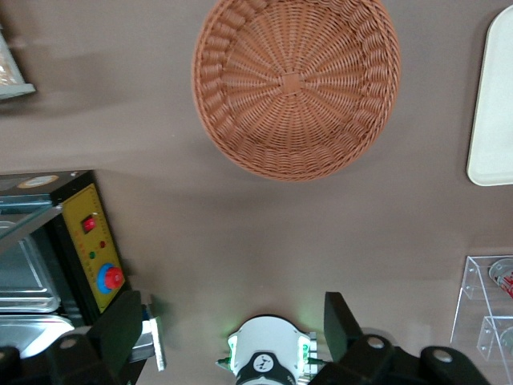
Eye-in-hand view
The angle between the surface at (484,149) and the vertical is 89°.
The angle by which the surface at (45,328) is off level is 6°.
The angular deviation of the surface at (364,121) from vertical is 33°.
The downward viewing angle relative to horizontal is 66°.
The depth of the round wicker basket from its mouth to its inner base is 0.05m.
